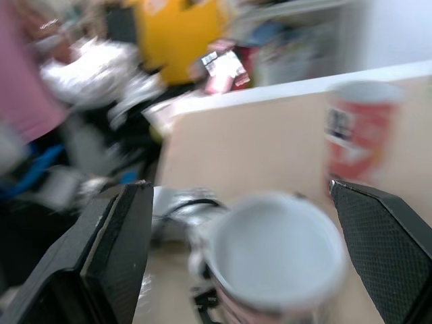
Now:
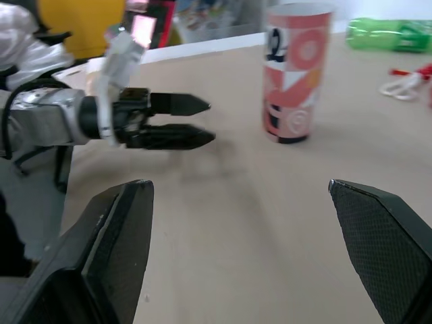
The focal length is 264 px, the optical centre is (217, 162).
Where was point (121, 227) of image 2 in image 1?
on the gripper
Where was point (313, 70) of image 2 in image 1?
[373, 148]
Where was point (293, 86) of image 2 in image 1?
[351, 160]
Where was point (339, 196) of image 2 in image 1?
on the gripper
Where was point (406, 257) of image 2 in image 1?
on the gripper
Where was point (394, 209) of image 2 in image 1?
on the gripper
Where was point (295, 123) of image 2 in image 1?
hidden
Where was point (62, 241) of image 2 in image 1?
on the gripper
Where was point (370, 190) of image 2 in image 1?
on the gripper
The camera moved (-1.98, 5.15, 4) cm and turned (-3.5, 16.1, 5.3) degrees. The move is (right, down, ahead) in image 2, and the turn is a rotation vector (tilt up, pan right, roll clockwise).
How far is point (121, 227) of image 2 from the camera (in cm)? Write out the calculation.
Same point in image 1: it moves with the camera, so can't triangulate
Depth by eye: about 6.6 cm
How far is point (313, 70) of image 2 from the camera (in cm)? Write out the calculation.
Same point in image 1: (373, 148)
Lens distortion: small
With the camera's turn undone = (373, 148) rotated by (3.5, -16.1, -5.3) degrees = (283, 124)
Shift in y = 124 - 70 = 54 px
Pixels from centre = 124 - 162 = -38 px
Depth = (focal length * move down - pixels from centre * move ahead) / shift = (264 * 5.15 - (-38) * 4) / 54 = (1359.6 - (-152)) / 54 = 1511.6 / 54 = 28.0 cm
